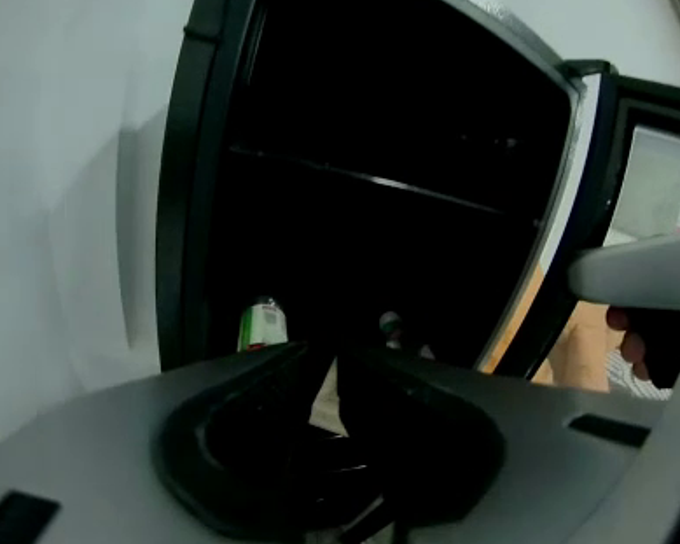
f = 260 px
Q: Which is nearer to the camera, would you say: pixel 165,109 or pixel 201,114? Format: JSON
A: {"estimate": "pixel 201,114"}
Q: What's the distance from my viewpoint to pixel 126,366 (cm)? Format: JSON
A: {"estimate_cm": 51.0}
Q: Work out how far pixel 548,65 is from the camera's viewpoint. I need it in cm. Format: JSON
A: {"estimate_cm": 16.8}
Q: Find out if pixel 133,111 is farther than 10 cm from the camera
Format: JSON
A: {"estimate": true}
Q: Find out if pixel 166,21 is farther than 12 cm from the camera
Format: JSON
A: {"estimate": true}
